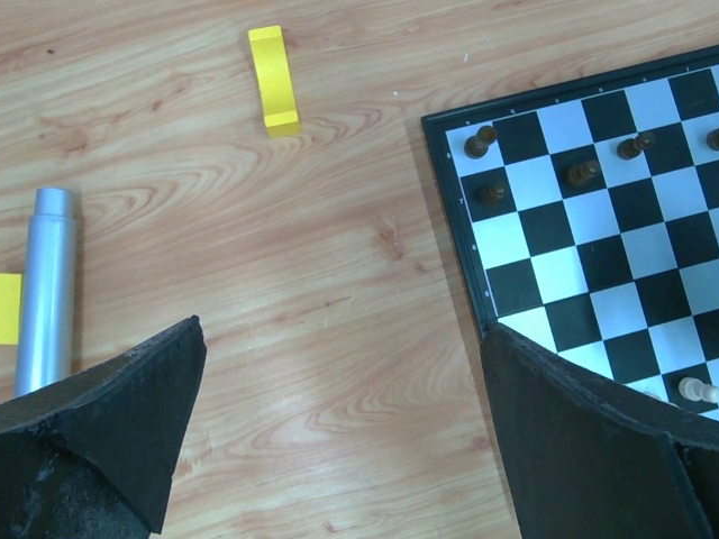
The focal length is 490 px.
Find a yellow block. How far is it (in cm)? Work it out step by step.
Position in the image: (266, 42)
Edge pixels: (263, 28), (284, 135)
Apparent size = √((284 - 263)² + (135 - 28)²) = 109 px
Real size ≈ 8.0 cm
Depth = focal length × real size / apparent size = 490 × 8.0 / 109 = 36.0 cm
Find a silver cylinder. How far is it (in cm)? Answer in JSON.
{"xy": [45, 345], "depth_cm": 33.3}
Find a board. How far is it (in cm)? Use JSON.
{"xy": [634, 266], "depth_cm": 35.9}
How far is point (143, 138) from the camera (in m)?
0.376
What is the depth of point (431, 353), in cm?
37.3
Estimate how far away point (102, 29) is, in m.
0.380
